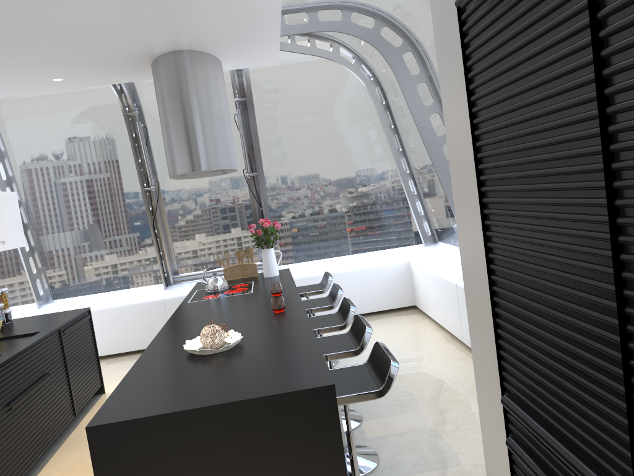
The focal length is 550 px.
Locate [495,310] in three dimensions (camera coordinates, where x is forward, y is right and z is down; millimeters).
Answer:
(1544, 501, 205)

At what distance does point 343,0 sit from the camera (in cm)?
475

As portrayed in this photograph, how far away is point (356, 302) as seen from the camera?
270 inches

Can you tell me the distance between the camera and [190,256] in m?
7.05

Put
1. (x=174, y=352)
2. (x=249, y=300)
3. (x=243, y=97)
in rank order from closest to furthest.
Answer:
(x=174, y=352) < (x=249, y=300) < (x=243, y=97)

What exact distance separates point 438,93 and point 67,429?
4.28 m

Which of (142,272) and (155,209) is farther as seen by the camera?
(142,272)

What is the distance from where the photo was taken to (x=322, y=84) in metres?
6.47

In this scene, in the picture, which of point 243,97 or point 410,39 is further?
point 243,97

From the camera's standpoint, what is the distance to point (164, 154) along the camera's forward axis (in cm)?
655

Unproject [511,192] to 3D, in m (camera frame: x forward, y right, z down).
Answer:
(1.34, 0.48, -0.11)

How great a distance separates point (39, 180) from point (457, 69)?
612 centimetres

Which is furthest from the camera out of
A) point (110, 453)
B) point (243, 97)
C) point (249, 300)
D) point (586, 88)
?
point (243, 97)

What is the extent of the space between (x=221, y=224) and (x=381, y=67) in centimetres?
271

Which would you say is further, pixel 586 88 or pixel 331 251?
pixel 331 251

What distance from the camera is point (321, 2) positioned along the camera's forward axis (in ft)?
15.5

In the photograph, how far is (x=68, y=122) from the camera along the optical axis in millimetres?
6267

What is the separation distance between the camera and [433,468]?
3.12m

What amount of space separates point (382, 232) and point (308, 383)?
201 inches

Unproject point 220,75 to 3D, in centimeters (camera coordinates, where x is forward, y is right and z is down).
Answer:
(474, -83, -140)

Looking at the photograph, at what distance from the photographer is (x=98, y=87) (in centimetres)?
601

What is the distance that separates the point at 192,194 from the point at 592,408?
6.09 meters

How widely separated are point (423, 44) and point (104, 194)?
4116mm
